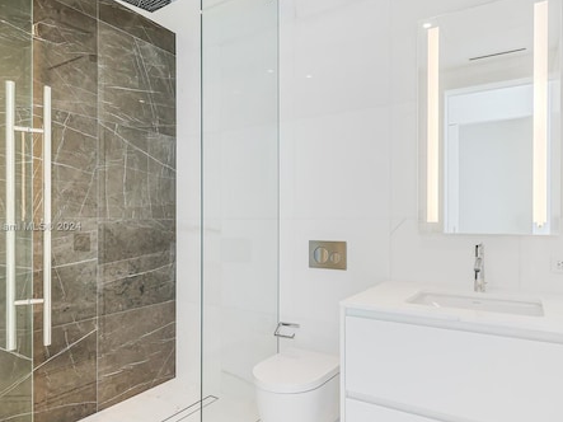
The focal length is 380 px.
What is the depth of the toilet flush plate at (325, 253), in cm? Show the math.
Endpoints: (308, 255), (347, 255)
True size ≈ 22.1 cm
Apparent size = 347 − 308 = 39 px
Depth = focal length × true size ÷ apparent size = 380 × 22.1 ÷ 39 = 215.3 cm
